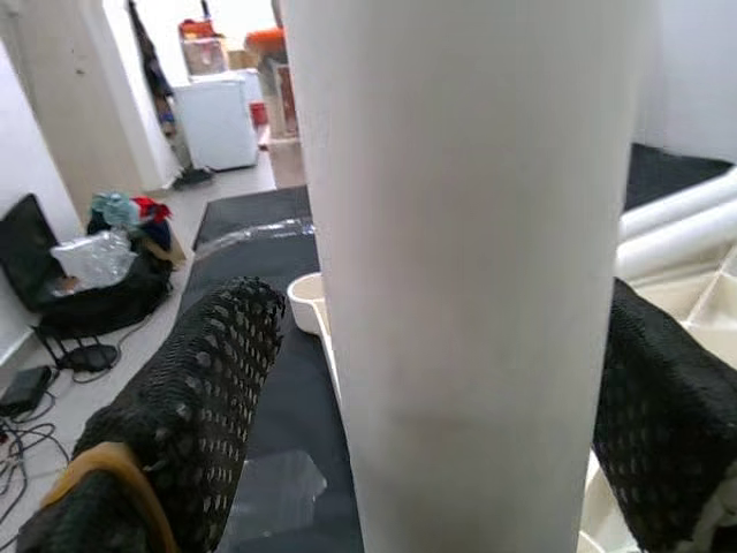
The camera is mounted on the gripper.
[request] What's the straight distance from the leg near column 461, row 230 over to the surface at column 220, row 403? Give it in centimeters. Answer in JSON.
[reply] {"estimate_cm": 4.2}
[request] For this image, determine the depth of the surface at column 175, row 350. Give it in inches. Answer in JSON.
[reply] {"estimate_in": 2.6}
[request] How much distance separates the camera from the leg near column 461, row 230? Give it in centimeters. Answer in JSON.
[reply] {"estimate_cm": 5.4}
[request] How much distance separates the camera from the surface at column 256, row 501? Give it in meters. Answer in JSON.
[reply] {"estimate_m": 0.270}
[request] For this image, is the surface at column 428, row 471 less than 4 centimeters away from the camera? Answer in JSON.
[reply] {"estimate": false}
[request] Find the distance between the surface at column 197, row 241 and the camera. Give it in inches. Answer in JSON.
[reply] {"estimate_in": 26.5}
